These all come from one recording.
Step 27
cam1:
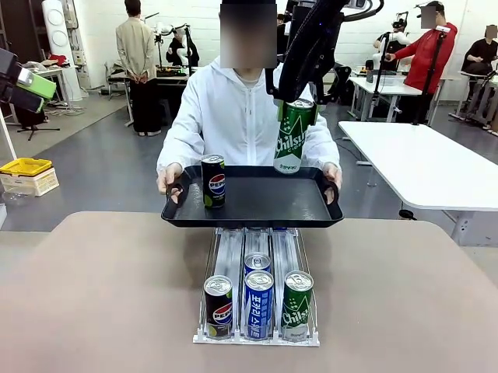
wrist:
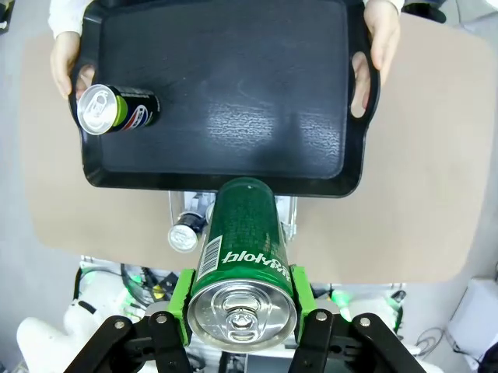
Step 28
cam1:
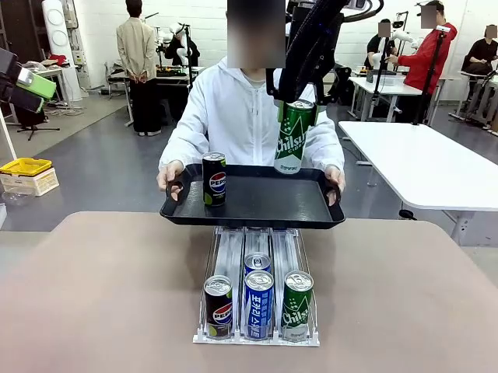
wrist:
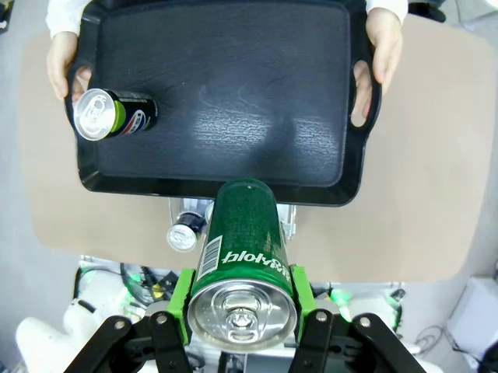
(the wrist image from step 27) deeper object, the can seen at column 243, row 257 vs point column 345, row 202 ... point column 345, row 202
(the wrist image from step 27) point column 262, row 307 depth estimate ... 10.7 centimeters
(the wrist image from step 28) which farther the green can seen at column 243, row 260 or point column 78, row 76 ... point column 78, row 76
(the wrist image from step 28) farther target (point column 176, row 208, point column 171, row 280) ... point column 171, row 280
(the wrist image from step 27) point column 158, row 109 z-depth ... 34.8 centimeters
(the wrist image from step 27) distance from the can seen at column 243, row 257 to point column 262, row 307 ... 2.2 centimeters
